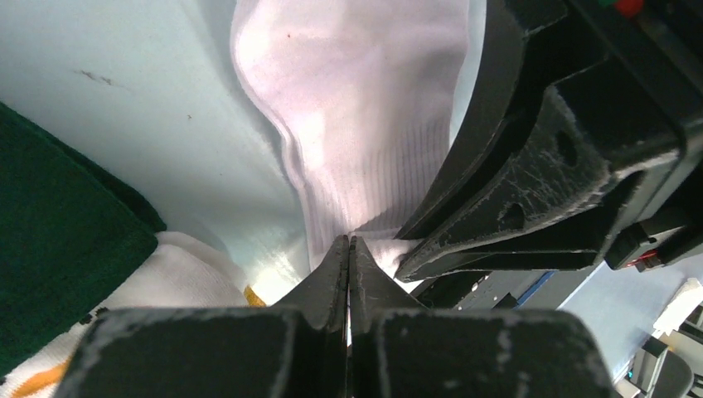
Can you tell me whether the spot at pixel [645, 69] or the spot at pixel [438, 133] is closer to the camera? I'd say the spot at pixel [645, 69].
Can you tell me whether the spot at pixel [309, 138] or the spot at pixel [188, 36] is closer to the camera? I'd say the spot at pixel [188, 36].
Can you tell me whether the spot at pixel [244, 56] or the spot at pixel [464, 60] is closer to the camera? I'd say the spot at pixel [244, 56].
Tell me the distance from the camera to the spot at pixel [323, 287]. That's 9.0 centimeters.
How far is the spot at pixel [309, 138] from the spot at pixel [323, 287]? Best guess: 6.0 centimeters.
